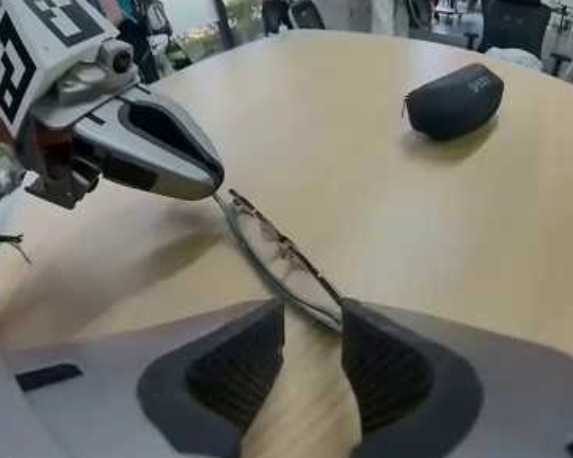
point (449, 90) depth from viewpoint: 175 mm
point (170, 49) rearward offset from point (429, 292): 1026 mm
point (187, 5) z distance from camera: 1453 mm
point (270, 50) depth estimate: 561 mm
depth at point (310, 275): 166 mm
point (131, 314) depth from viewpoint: 179 mm
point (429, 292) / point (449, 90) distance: 192 mm
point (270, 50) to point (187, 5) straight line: 1857 mm
